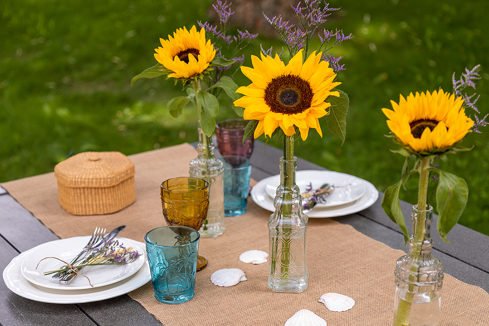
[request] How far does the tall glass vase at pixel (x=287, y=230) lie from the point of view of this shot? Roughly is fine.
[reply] About 1.3 meters from the camera.
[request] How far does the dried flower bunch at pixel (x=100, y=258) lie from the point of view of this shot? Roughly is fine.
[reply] About 1.4 meters from the camera.
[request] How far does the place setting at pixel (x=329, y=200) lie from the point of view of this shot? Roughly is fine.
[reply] About 1.7 meters from the camera.
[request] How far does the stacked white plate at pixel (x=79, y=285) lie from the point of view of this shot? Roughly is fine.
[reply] About 1.3 meters from the camera.
